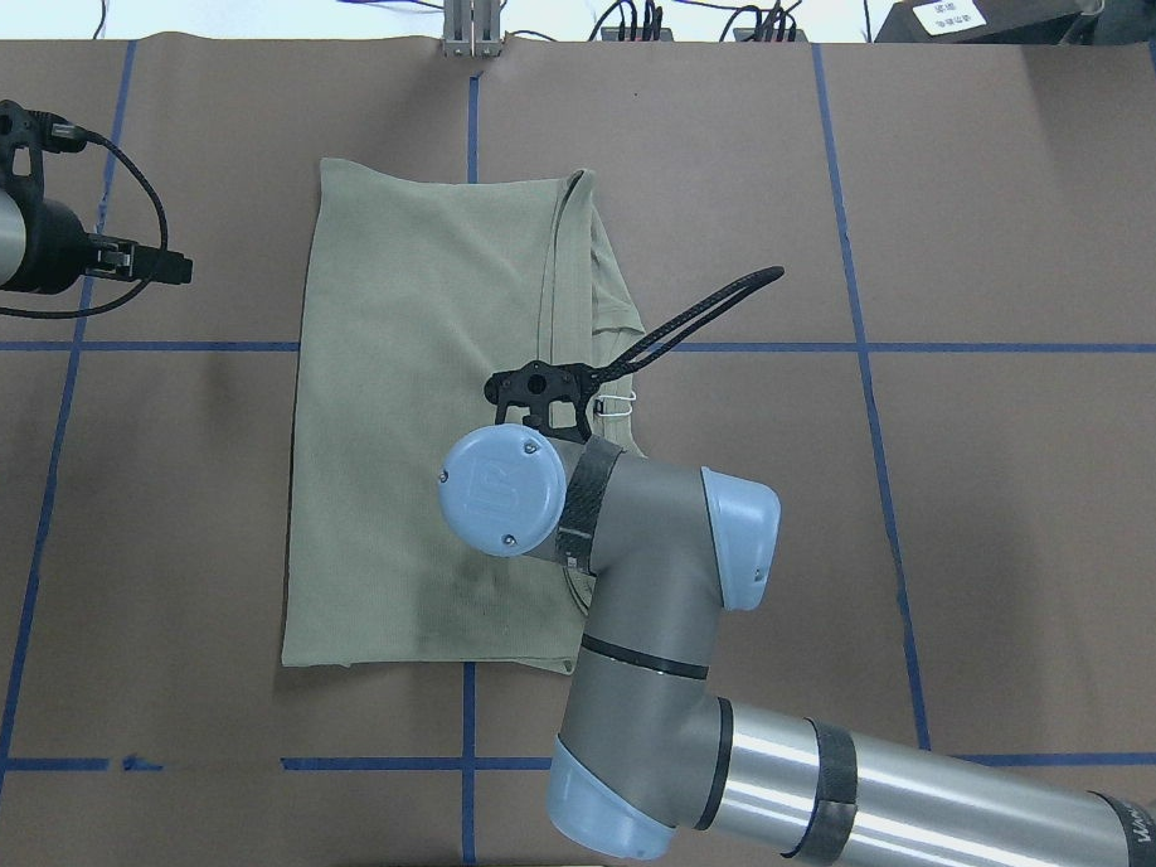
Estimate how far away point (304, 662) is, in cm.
76.5
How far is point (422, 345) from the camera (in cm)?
89.0
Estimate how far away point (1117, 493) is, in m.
0.852
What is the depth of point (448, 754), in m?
0.761
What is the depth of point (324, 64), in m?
1.026
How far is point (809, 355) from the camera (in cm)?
89.9
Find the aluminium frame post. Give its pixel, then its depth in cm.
(471, 28), 99.1 cm
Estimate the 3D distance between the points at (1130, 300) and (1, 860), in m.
1.203
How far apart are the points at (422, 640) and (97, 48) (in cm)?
79.6
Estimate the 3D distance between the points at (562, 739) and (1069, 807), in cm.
27.5
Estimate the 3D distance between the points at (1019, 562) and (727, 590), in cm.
48.9
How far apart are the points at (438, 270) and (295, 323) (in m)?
0.158
